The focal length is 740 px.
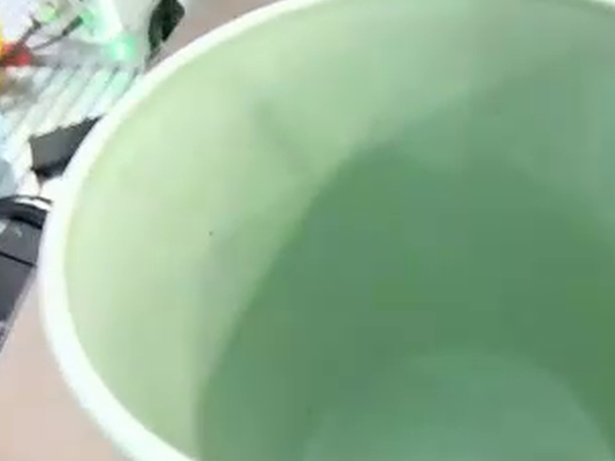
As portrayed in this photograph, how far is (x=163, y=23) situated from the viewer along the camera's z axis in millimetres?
941

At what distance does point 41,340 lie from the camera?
479 mm

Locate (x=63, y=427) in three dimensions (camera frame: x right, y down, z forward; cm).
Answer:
(-15.6, 12.1, 43.6)

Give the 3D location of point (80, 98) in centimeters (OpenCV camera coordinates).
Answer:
(-29.1, -16.3, 89.5)

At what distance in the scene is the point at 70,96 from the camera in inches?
35.43

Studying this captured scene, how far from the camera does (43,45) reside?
92.0 centimetres

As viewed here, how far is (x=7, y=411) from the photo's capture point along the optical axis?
0.45 metres

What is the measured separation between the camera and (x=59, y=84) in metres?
0.92

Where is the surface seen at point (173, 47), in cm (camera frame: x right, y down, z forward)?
(-13.4, -17.5, 69.7)

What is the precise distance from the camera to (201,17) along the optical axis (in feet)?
2.39

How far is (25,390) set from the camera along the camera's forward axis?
0.45m

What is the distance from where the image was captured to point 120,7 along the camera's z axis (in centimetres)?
92.8
